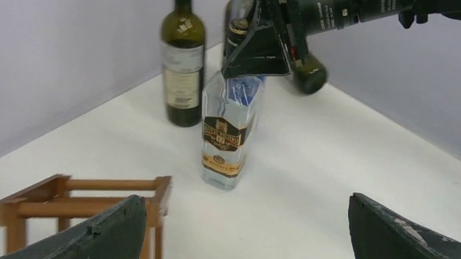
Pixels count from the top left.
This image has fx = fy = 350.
[request] Determine the axial distance between the fingertips and the rack at pixel <51, 189>. In inches, please. Number only.
[reply] 4.9
[request] Tell me if the rack at pixel <51, 189> is further right than the fingers. Yes or no?
[reply] No
